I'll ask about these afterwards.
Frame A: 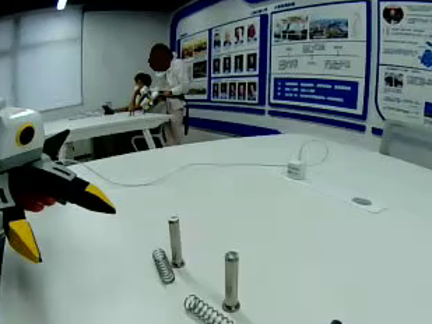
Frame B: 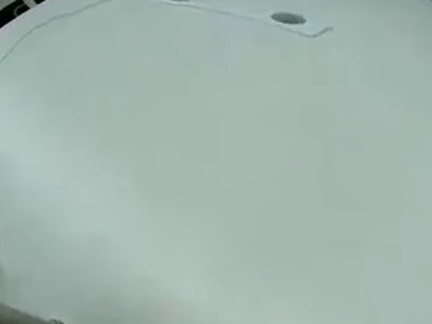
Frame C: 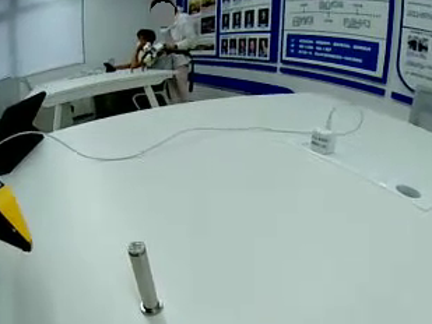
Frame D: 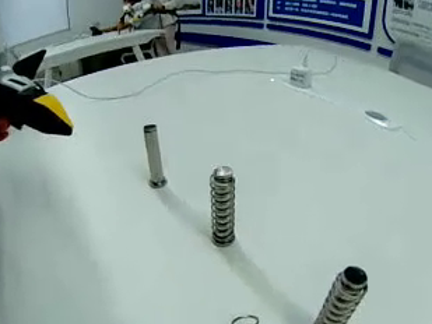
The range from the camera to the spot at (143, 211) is 0.24 metres.
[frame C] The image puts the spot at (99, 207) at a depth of 0.33 metres.
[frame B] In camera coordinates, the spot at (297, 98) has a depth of 0.22 metres.
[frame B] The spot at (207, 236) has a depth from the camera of 0.15 metres.
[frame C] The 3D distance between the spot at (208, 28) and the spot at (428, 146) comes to 3.79 metres.
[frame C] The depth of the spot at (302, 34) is 2.57 metres.
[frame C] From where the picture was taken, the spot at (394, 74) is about 1.88 metres away.
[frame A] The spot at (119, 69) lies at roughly 4.62 metres from the camera.
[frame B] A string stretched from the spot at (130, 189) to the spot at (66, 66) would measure 0.21 metres.
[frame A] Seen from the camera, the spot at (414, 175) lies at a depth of 0.75 metres.
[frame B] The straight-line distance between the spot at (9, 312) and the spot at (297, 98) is 0.22 metres.
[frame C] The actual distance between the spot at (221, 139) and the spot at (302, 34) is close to 2.48 metres.
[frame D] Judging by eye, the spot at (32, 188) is 0.28 metres from the camera.
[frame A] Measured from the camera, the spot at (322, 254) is 0.33 metres away.
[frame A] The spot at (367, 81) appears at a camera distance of 2.15 metres.
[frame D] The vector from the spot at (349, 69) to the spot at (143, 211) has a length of 0.80 metres.
